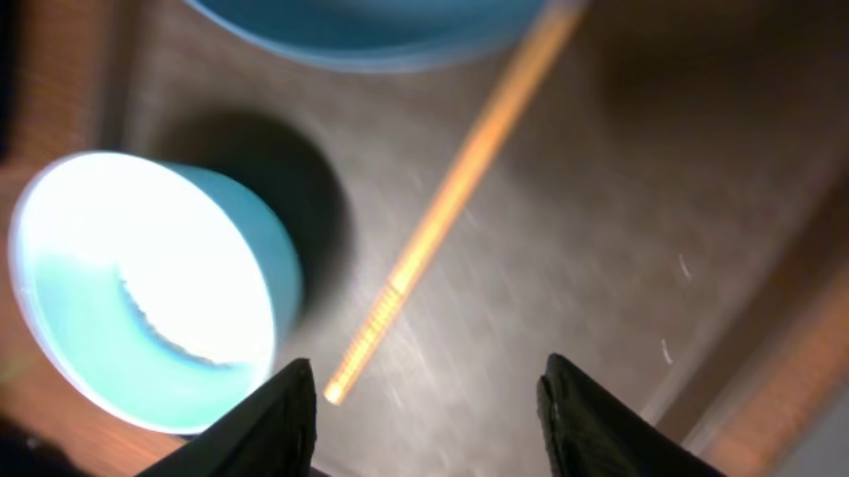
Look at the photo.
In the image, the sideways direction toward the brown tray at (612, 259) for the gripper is right.
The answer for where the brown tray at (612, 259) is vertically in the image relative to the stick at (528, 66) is down.
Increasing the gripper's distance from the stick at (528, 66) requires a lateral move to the left.
